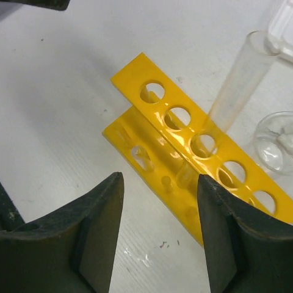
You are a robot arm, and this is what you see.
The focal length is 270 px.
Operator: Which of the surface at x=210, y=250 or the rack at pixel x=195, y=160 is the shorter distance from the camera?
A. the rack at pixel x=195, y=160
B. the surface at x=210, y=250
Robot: B
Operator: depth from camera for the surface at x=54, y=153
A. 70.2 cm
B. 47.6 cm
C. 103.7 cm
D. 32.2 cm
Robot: D
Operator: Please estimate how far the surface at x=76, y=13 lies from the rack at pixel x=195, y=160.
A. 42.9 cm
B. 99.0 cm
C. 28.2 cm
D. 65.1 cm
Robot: C
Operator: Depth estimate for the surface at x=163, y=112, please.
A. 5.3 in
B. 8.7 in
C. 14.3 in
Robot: B
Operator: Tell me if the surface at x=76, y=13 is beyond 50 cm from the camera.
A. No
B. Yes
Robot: A
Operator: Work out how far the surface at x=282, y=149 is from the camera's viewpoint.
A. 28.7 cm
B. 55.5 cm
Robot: A
